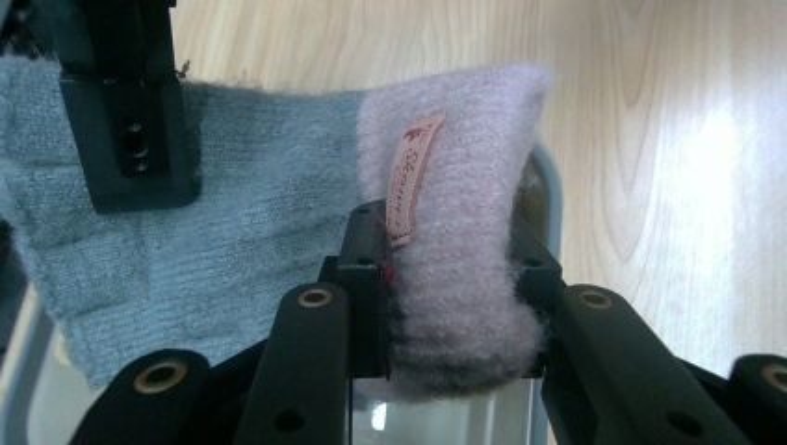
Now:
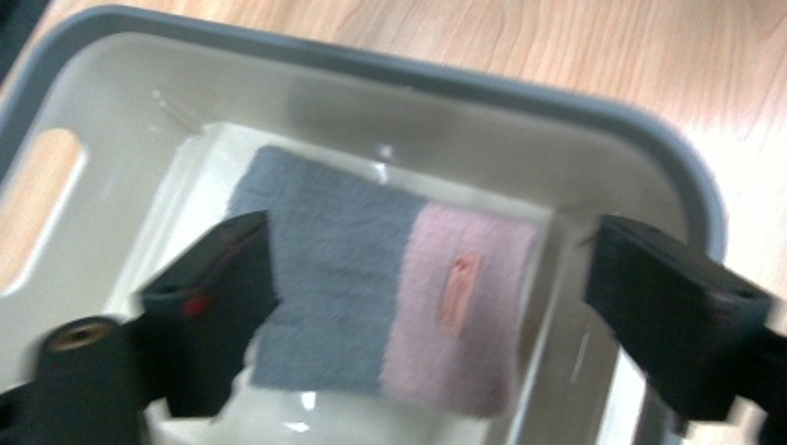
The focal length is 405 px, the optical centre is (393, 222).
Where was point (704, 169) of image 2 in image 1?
[538, 144]
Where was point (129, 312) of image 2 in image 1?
hidden
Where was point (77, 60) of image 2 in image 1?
hidden
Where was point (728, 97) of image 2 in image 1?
[615, 70]
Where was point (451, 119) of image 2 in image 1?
hidden
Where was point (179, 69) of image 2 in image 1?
hidden
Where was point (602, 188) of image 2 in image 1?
hidden
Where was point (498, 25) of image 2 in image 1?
[421, 56]
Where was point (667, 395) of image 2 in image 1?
on the gripper
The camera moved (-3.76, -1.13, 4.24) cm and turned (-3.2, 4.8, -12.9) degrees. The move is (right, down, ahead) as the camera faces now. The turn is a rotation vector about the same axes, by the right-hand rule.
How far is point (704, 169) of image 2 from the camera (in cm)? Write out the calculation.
Same point in image 1: (538, 144)
Lens distortion: small
With the camera's turn undone = (538, 144) rotated by (3.2, -4.8, 12.9) degrees = (518, 153)
Disparity in x = 518 - 704 = -186 px
Pixels from centre = 518 - 393 = 125 px
Depth = (focal length * move right - pixels from centre * move ahead) / disparity = (405 * (-3.76) - 125 * 4.24) / (-186) = (-1522.8 - 530) / (-186) = -2052.8 / (-186) = 11.0 cm
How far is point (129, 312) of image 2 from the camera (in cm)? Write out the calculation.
Same point in image 1: hidden, so can't triangulate
Depth by eye ≈ 23.2 cm
